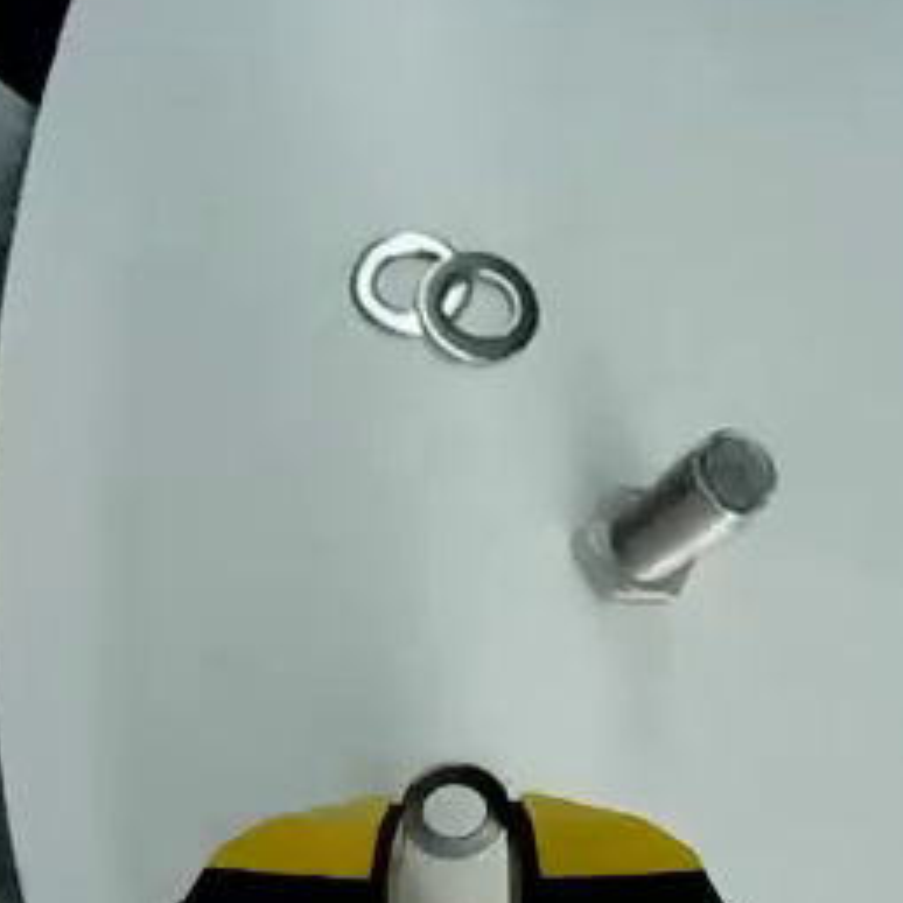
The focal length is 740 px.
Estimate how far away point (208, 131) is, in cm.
24.7
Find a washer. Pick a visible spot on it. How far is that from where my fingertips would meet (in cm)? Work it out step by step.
Where the fingertips would meet: pixel (479, 780), depth ≈ 12.8 cm
Washer: pixel (474, 267), depth ≈ 22.5 cm
Ahead = object depth − fingertip depth = 22.5 − 12.8 = 9.7 cm
Right of the fingertips ≈ 0.6 cm
Down from the fingertips ≈ -12.1 cm
Distance = √(ahead² + right² + down²) = √(9.7² + 0.6² + (-12.1)²) = 15.5 cm
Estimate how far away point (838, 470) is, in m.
0.213
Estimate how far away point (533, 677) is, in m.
0.191
